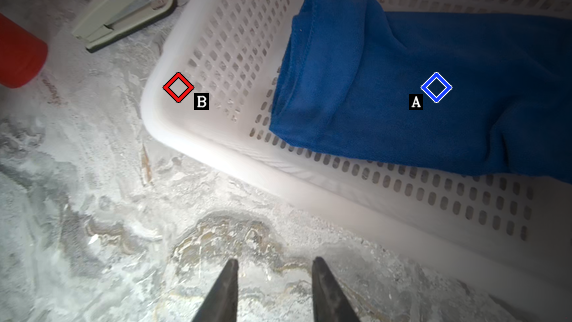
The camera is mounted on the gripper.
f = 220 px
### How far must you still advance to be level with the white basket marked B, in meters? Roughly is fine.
0.12 m.

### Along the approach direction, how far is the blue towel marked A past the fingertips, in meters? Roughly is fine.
0.14 m.

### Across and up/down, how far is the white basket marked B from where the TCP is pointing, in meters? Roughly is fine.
Left: 0.07 m / up: 0.05 m.

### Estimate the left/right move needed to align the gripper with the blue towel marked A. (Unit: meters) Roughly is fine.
Right: 0.15 m.

